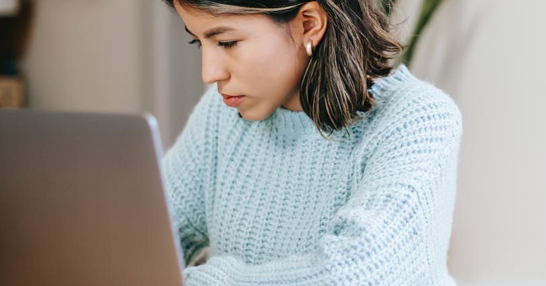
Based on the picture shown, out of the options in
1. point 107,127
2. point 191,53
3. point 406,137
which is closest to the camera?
point 107,127

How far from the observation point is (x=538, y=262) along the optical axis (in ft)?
9.66

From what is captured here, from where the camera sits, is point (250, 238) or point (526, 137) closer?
point (250, 238)

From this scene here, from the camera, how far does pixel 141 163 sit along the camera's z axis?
79cm

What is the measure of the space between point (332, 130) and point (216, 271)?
32 cm

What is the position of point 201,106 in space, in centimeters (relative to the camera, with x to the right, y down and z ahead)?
(-12, -6, 160)

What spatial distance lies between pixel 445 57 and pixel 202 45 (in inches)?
73.8

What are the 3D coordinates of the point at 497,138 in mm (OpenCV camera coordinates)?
(718, -14, 2995)

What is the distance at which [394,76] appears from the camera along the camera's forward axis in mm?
1421

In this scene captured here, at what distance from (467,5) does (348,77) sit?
1.75 metres

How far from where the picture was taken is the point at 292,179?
144 cm

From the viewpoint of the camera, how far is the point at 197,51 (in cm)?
385

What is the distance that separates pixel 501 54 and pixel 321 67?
5.72 feet

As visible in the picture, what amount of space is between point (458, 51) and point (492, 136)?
0.96 feet

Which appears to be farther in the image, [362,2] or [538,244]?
[538,244]

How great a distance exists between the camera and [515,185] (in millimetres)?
2972

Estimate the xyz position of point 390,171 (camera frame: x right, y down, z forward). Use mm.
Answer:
(149, 36, 1191)

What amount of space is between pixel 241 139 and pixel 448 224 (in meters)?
0.37

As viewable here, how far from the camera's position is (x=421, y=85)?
1.36 meters

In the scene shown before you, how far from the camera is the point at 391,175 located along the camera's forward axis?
1.18 metres

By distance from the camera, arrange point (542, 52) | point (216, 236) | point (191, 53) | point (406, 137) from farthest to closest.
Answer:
point (191, 53) → point (542, 52) → point (216, 236) → point (406, 137)

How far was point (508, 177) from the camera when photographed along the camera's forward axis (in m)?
2.98

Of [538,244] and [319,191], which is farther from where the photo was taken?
[538,244]
